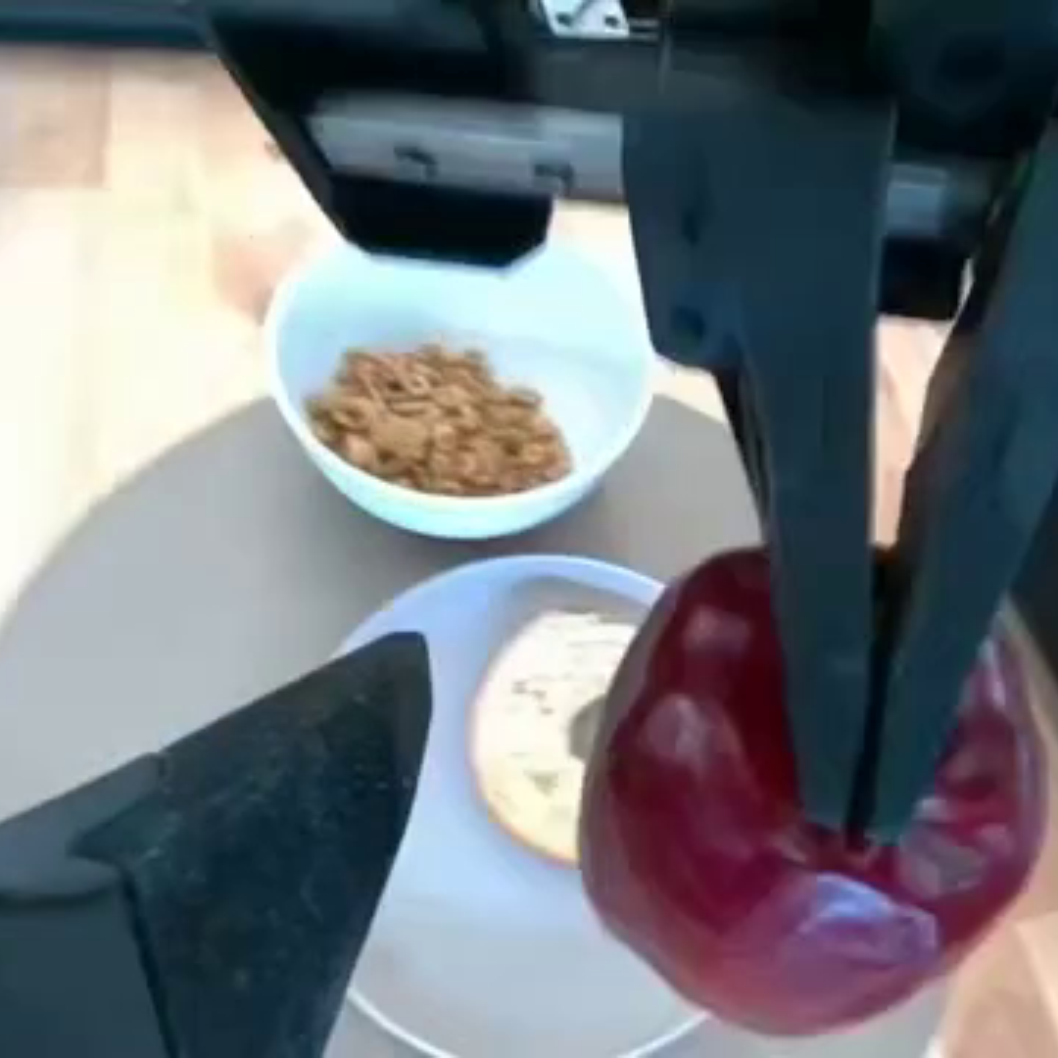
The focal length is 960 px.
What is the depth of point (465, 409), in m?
0.406
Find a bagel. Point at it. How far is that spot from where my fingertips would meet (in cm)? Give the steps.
Where the fingertips would meet: pixel (768, 693), depth ≈ 10.9 cm
Bagel: pixel (536, 721), depth ≈ 36.0 cm
Forward = object depth - fingertip depth = 36.0 - 10.9 = 25.1 cm
Right of the fingertips ≈ -6.2 cm
Down from the fingertips ≈ 5.3 cm
Straight-line distance = √(forward² + right² + down²) = √(25.1² + (-6.2)² + 5.3²) = 26.4 cm
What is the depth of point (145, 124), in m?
0.509
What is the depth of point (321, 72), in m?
0.127
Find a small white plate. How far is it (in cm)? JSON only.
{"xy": [427, 941], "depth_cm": 32.6}
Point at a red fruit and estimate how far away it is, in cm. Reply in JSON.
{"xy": [712, 809], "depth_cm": 11.8}
